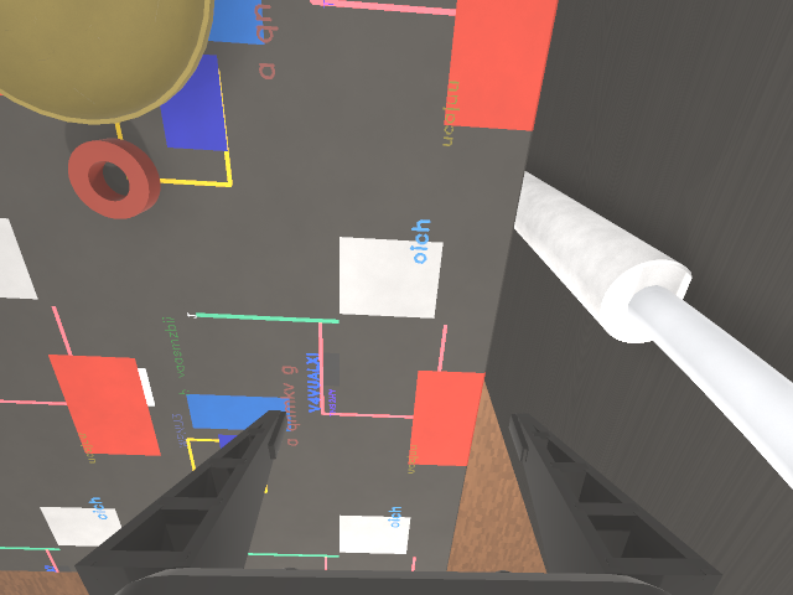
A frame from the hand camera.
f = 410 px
Q: In which direction and by how much should the end effector translate sideways to align with the roll of tape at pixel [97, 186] in centimeters?
A: Left: 25.2 cm
Q: Should you shift left or right to be lined up with the spot at pixel [765, 288]?
A: Right
Q: Would you say the end effector should go up or down, in its camera view, to point directly at the roll of tape?
A: Up
Q: Which way to the spot at pixel [444, 371] from the tool tip, left or right?
A: Right
Q: Project the fingertip-to-roll of tape vector onto the approach axis: how long is it in centimeters?
A: Roughly 24.5 cm
